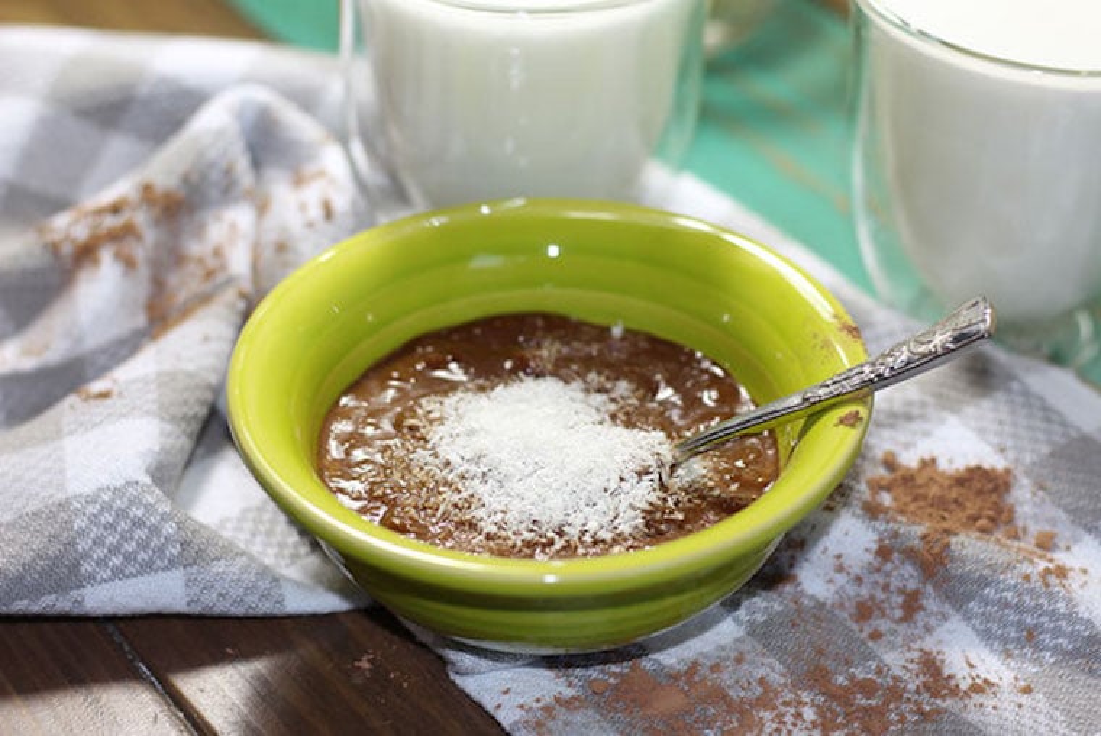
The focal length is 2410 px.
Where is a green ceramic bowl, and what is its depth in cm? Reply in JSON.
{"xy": [571, 283], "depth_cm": 59.2}
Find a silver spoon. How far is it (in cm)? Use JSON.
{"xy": [858, 375], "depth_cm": 52.4}
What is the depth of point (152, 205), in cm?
66.3
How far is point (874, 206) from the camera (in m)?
0.652
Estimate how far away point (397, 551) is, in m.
0.487
